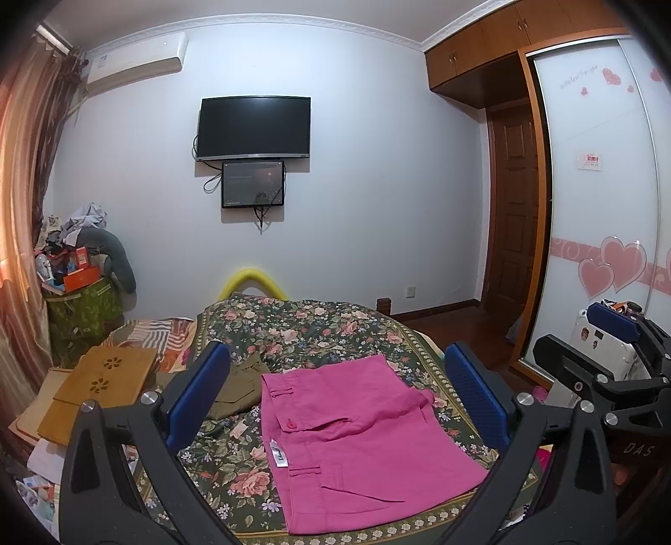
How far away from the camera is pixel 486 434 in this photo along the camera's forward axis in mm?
68

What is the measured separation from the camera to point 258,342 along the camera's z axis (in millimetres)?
783

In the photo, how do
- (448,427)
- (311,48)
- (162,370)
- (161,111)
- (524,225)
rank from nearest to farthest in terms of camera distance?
(448,427) → (162,370) → (161,111) → (311,48) → (524,225)

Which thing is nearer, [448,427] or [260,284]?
[448,427]

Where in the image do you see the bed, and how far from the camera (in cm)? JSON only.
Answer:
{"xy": [319, 331], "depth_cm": 84.4}

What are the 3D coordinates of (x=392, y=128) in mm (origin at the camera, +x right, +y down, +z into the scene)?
(425, -1072, 1720)

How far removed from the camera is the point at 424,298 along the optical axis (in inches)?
85.83

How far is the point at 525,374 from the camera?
1.17m

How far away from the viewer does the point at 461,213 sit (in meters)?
2.10

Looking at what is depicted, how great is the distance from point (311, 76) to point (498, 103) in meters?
1.68

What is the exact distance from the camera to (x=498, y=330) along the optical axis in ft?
6.13

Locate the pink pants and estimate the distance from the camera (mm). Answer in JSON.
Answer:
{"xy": [357, 445], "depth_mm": 372}

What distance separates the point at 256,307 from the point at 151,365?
1.495 ft

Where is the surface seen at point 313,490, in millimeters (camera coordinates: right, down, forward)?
(-32, 300, 253)

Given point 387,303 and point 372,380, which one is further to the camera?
point 387,303

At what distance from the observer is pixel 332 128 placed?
62.51 inches

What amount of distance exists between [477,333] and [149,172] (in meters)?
2.71

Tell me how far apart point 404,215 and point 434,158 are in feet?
1.90

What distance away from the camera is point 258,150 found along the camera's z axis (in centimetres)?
141.9
